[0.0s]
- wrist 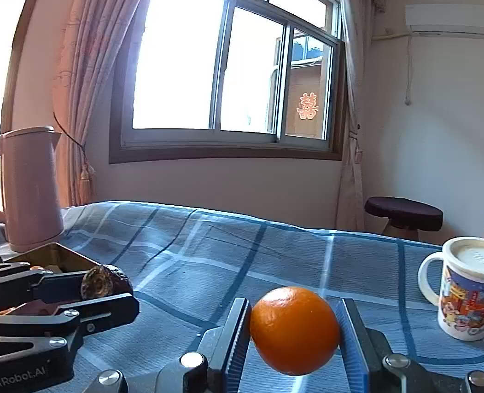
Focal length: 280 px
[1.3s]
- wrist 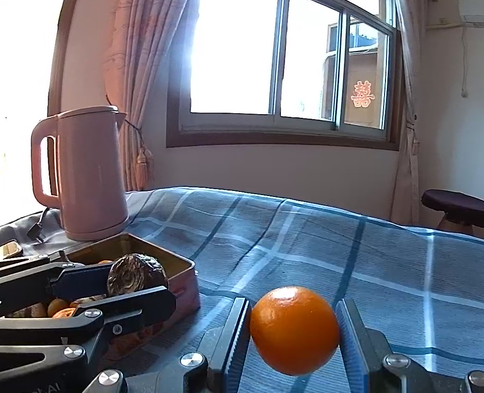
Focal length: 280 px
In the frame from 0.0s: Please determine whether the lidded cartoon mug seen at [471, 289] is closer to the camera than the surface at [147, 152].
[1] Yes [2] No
1
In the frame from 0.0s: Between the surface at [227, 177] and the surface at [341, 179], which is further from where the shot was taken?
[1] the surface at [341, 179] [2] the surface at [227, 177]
1
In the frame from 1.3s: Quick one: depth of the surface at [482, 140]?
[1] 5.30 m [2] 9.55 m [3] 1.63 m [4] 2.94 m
3
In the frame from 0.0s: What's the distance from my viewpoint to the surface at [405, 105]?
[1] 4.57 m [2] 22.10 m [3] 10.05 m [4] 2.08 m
4
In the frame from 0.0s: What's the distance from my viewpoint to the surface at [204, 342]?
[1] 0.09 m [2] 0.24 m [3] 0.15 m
1
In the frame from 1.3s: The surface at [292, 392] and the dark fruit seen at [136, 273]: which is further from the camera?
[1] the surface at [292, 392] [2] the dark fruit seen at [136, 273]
1
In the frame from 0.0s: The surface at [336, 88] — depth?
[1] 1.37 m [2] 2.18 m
2
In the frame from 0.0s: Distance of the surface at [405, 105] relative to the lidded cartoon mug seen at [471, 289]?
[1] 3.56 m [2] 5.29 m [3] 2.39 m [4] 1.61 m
3
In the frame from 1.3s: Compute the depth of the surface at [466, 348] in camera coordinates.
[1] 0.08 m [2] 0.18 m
2
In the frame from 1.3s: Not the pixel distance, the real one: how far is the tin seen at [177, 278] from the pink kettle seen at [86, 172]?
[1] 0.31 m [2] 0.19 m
1
